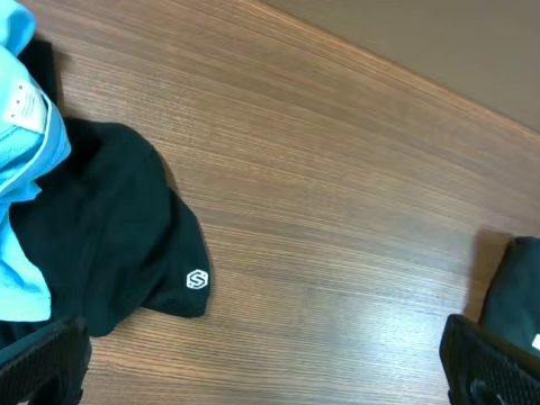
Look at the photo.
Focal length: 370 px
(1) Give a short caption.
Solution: Bright blue and dark fabric items lie on a wood-grain surface below an open gripper.
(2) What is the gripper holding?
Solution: Nothing that can be seen
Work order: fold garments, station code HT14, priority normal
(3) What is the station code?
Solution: HT14
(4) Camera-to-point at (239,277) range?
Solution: Around 34.4 cm
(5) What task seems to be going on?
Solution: The robot seems to be handling or sorting pieces of cloth on a wooden surface.
